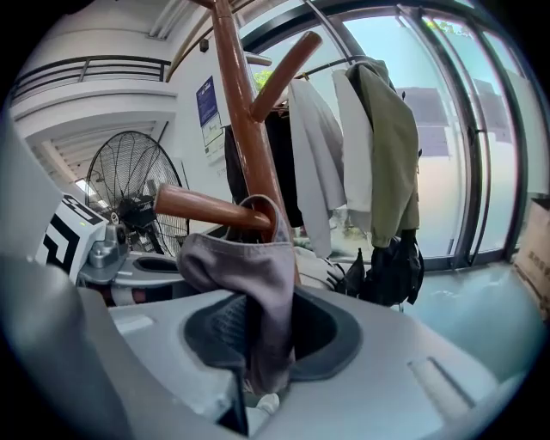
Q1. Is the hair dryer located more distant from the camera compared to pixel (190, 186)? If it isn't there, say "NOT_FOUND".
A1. NOT_FOUND

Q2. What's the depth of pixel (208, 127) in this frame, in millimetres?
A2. 929 millimetres

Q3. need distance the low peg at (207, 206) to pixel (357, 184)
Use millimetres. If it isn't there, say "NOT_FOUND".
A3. 414 millimetres

